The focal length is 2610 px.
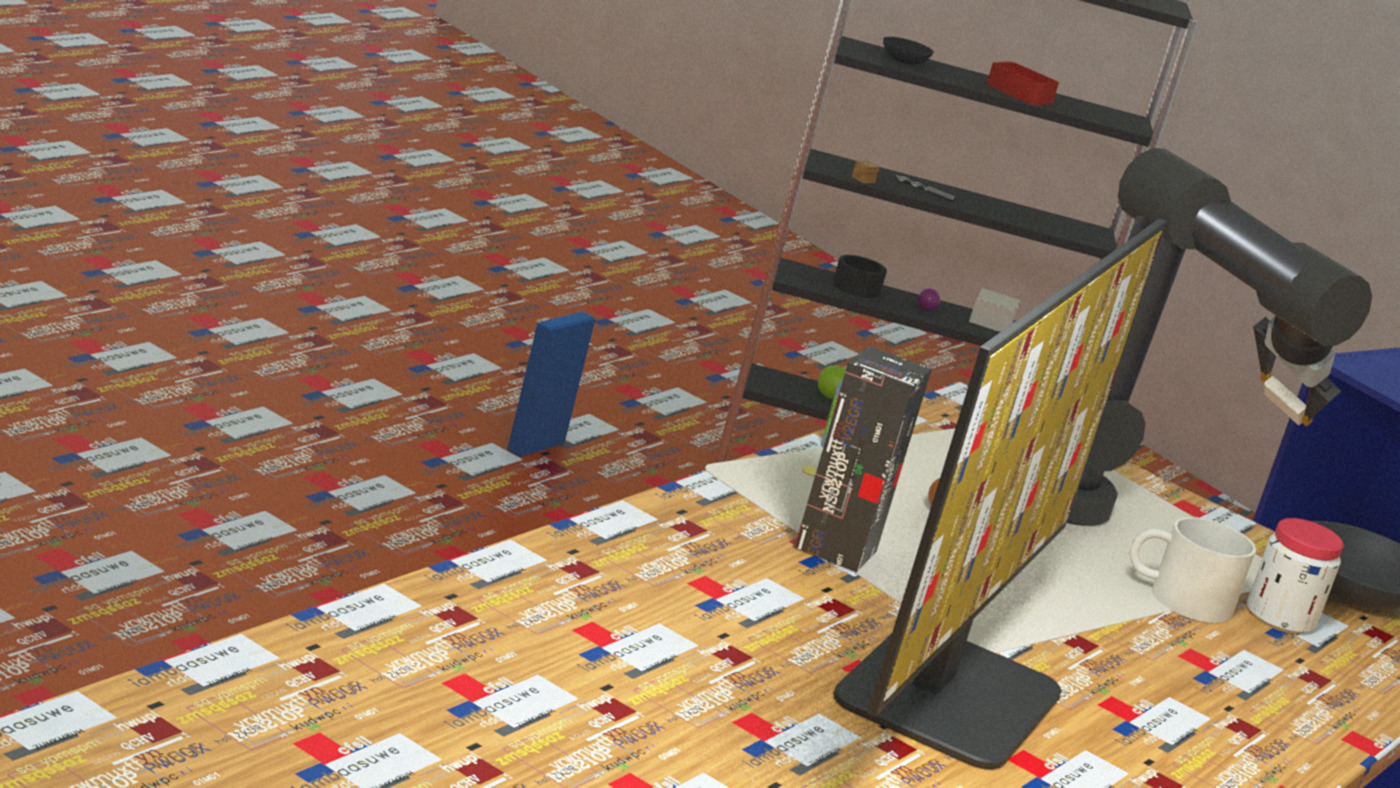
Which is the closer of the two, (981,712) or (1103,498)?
(981,712)

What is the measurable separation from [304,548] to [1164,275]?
201.6cm

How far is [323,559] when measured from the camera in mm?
4401

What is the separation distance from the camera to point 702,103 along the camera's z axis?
693.6cm

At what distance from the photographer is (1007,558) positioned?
2.43 meters

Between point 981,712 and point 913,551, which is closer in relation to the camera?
point 981,712

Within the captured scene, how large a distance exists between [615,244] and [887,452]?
3714mm

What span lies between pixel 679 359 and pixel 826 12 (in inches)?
51.48

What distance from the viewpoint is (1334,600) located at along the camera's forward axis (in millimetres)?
2897

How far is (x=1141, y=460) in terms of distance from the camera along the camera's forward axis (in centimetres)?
580.0

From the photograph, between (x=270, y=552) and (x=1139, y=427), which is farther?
(x=270, y=552)

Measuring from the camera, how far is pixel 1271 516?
3.90 metres

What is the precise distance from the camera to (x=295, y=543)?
174.38 inches

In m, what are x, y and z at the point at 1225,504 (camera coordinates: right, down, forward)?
(1.143, 0.240, 5.678)

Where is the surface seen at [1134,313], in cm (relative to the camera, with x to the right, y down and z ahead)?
(42.5, -7.9, 255.6)

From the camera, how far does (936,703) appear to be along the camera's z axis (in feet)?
7.90

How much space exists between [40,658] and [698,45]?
3461mm

